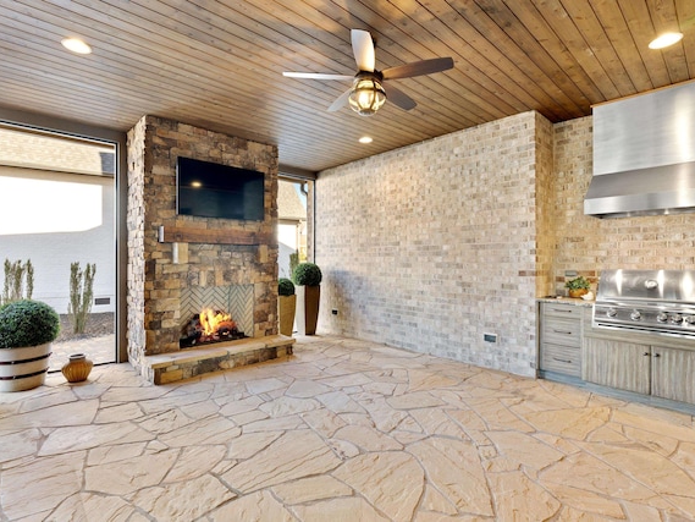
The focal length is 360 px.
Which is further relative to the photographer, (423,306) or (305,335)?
(305,335)

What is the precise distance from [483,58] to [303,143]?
9.49ft

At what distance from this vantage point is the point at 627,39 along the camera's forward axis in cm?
285

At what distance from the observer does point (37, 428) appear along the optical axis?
9.69 ft

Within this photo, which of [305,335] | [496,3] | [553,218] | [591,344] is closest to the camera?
[496,3]

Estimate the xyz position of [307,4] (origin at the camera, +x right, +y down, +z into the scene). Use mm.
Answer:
(-270, -1714, 2437)

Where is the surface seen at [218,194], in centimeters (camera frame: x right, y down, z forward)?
(-172, -87, 483)

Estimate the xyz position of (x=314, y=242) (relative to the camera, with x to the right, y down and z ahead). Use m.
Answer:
(-0.65, -0.36, 7.10)

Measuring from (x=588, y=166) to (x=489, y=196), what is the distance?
1.13 m

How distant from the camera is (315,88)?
11.8 ft

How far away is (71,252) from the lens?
5487mm

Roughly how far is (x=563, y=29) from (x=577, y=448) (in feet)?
10.2

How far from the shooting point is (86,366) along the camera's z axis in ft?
13.3

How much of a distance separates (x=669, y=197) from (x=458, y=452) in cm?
309

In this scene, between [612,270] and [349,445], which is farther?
[612,270]

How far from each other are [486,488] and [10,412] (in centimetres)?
398

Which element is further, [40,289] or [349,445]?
[40,289]

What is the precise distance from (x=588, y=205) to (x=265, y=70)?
3.57 metres

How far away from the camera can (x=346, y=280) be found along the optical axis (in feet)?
21.2

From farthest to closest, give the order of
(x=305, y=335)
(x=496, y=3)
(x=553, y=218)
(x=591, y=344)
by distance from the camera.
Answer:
(x=305, y=335) → (x=553, y=218) → (x=591, y=344) → (x=496, y=3)

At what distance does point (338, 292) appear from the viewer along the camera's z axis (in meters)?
6.59

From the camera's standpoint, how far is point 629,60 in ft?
10.4

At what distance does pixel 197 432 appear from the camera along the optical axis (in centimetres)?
291
